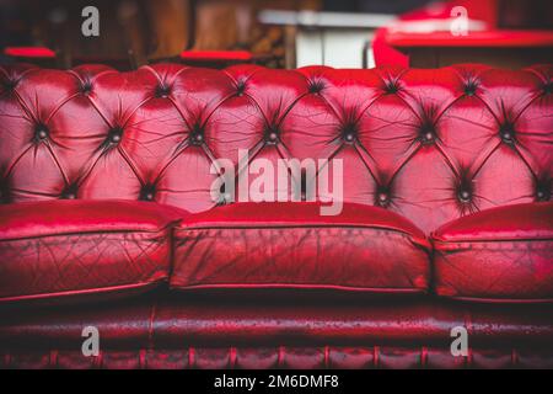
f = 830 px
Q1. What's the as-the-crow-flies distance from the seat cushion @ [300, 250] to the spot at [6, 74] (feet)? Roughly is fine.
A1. 3 feet

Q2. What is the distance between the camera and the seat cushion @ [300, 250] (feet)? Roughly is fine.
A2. 6 feet

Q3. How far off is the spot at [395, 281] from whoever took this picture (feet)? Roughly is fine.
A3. 6 feet

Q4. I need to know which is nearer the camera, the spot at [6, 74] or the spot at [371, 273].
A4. the spot at [371, 273]

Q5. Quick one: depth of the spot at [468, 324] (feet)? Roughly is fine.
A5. 6 feet

